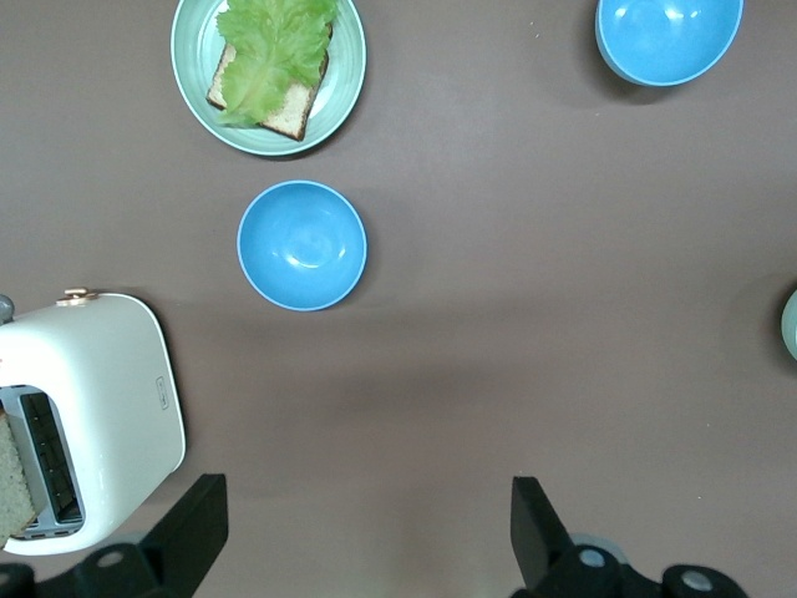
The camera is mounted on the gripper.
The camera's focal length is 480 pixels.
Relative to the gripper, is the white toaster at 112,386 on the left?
yep
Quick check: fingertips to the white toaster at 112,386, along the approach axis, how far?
Around 29.3 cm forward.
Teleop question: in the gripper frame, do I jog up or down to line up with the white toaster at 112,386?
It's down in the gripper's frame.
